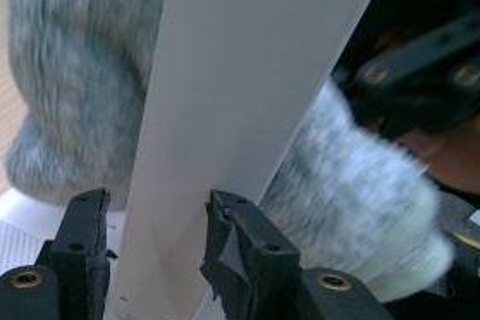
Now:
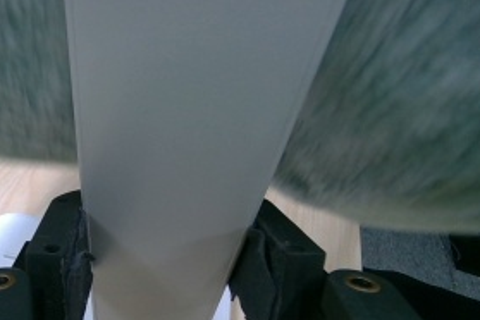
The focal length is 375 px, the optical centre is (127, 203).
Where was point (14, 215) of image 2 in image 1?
hidden
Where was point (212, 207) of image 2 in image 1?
[287, 131]
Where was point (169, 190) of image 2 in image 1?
[253, 109]
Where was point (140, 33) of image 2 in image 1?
out of view
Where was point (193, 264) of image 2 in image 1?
[253, 192]
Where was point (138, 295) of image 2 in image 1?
[192, 223]
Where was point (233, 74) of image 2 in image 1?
out of view
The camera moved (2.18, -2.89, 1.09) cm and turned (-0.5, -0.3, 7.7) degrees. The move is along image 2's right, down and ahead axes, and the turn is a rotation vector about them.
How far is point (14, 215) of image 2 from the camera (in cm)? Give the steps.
Same point in image 1: hidden, so can't triangulate
Depth: about 29.0 cm
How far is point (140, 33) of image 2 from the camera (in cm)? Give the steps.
Same point in image 1: out of view, so can't triangulate
Depth: about 5.8 cm
